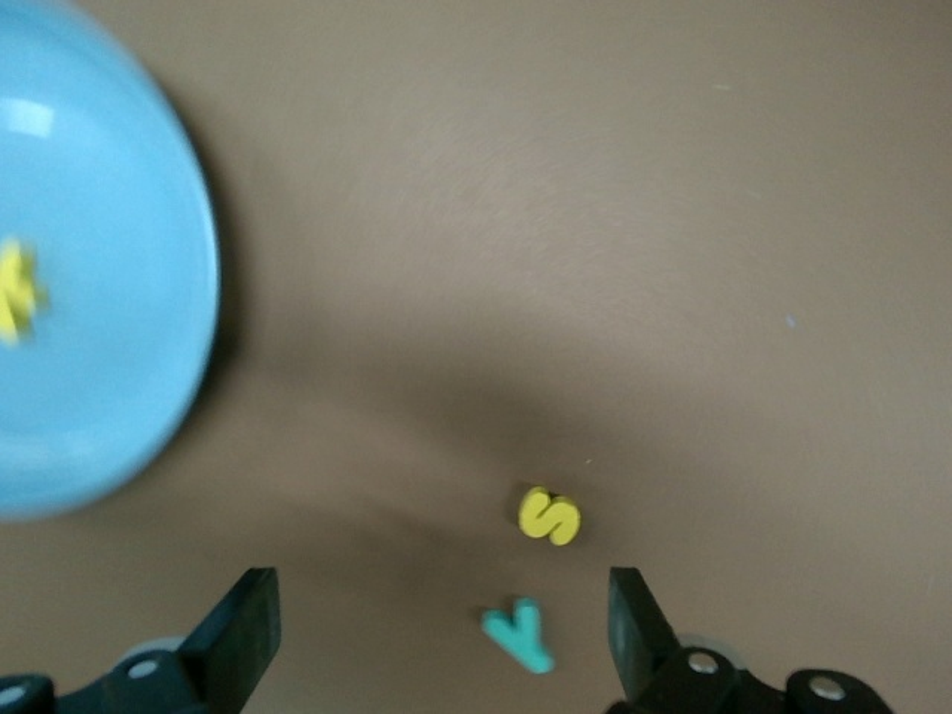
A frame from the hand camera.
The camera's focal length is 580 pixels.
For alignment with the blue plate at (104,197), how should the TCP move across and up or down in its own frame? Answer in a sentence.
The gripper should go 5.5in left and 4.8in up.
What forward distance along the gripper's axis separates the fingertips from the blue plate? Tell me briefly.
2.9in ahead.
